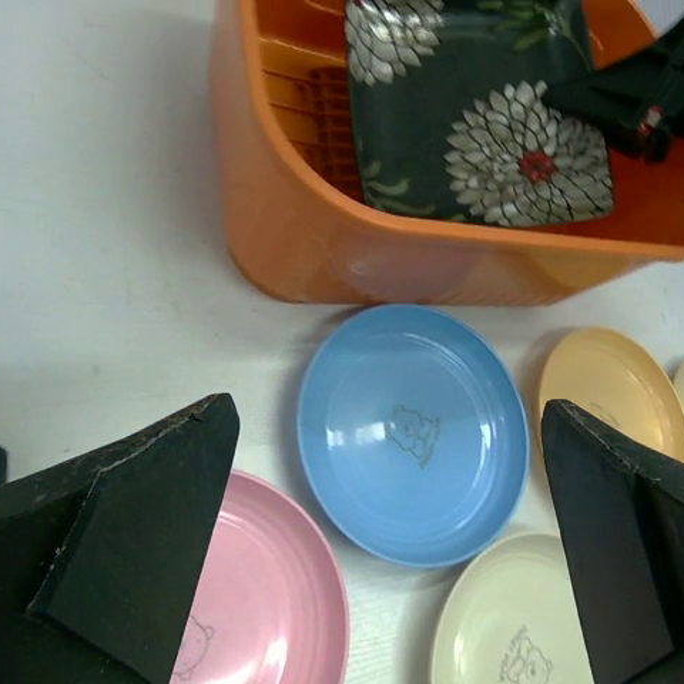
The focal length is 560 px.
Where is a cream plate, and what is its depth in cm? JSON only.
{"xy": [508, 627], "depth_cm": 42.7}
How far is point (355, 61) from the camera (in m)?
0.41
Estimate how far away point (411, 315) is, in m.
0.45
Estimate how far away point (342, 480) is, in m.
0.40
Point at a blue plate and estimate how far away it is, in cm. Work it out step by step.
Position in the image: (412, 431)
Endpoints: (413, 307), (413, 565)
Apparent span = 565 - 307 = 258 px
Physical span ~ 19.5 cm
Distance from the camera = focal length * physical span / apparent span = 560 * 19.5 / 258 = 42.3 cm
